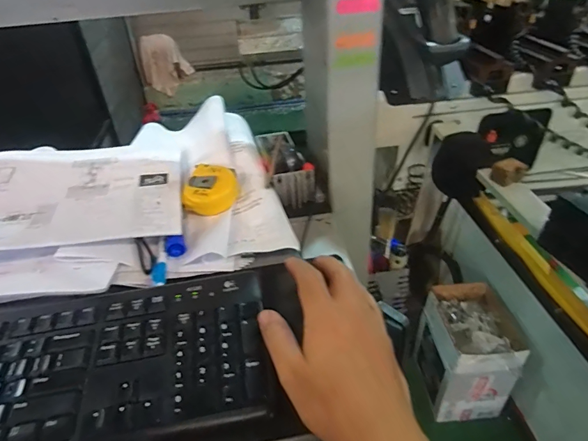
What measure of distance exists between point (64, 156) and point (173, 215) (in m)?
0.23

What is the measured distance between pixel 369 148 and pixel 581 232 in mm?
607

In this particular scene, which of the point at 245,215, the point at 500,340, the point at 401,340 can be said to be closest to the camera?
the point at 245,215

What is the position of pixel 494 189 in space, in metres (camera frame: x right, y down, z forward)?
(0.576, -0.089, 1.130)

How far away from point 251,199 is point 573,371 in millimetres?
1144

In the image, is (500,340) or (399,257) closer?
(399,257)

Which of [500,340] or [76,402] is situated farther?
[500,340]

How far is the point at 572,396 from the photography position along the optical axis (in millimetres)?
1085

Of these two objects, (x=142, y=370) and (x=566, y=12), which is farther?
(x=566, y=12)

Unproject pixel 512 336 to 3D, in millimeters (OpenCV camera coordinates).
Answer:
(680, 360, 1221)

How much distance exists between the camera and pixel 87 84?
1.24 m

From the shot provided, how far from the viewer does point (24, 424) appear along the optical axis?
0.964 ft

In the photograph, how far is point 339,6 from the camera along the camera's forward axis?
40.8 cm

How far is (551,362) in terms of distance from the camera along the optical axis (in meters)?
1.18

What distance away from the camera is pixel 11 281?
0.40 m

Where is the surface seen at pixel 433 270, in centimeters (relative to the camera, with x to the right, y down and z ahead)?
(67.1, 23.9, 189.8)

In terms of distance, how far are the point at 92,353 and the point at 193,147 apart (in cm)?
34.5

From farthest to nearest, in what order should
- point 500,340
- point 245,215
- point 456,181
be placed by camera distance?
point 456,181 → point 500,340 → point 245,215

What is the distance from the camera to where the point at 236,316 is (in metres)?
0.36

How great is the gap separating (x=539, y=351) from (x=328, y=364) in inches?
48.45

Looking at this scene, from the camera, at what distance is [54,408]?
30.2cm

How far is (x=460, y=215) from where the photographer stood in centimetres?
153.5

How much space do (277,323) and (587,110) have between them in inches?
80.51
